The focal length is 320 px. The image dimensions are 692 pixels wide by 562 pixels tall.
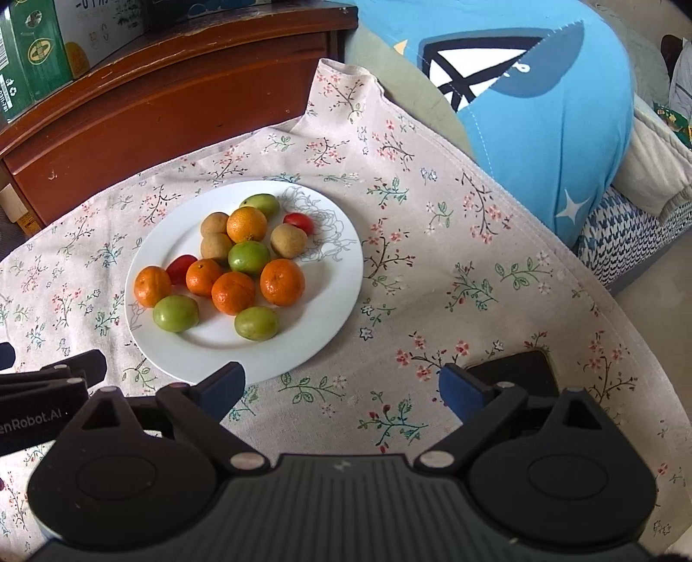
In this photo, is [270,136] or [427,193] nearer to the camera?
[427,193]

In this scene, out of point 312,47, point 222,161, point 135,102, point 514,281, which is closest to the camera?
point 514,281

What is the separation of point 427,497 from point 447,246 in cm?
24.3

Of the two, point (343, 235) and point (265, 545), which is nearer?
point (265, 545)

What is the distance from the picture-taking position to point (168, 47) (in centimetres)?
21.7

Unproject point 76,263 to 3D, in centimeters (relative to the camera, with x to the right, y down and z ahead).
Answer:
(-29.7, -3.1, 27.0)

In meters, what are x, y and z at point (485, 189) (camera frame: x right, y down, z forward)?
(0.100, -0.070, 0.199)

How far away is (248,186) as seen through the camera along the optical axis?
11.94 inches

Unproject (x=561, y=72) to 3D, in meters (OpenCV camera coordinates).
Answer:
(0.116, -0.115, 0.110)

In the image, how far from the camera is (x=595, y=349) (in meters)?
0.173

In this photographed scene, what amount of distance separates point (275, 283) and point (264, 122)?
252 millimetres

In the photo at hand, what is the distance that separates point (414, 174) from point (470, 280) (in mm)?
109

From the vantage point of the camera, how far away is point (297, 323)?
22.7cm

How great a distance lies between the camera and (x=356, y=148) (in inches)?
13.46

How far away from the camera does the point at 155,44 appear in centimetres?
20.7

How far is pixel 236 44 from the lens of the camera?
247mm

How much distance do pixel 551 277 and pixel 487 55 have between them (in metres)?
0.153

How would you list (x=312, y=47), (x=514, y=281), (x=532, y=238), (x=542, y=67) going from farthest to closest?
1. (x=312, y=47)
2. (x=514, y=281)
3. (x=532, y=238)
4. (x=542, y=67)

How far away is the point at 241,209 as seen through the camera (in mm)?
250

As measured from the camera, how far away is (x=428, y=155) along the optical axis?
244mm

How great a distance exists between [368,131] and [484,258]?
18.6 cm

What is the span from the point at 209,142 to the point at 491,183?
1.075ft

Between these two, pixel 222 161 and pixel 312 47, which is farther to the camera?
pixel 222 161
